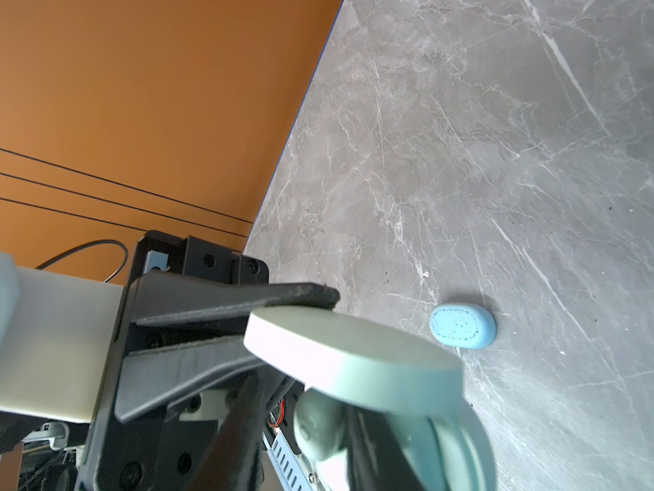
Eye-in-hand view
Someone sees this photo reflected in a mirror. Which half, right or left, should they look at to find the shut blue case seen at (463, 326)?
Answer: left
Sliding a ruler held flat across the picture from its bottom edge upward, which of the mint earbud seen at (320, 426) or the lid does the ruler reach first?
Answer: the mint earbud
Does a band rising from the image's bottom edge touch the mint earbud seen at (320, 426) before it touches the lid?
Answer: yes
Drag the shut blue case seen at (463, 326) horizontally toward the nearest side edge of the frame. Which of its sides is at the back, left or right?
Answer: left
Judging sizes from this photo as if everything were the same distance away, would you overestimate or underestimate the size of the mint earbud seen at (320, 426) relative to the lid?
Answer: underestimate
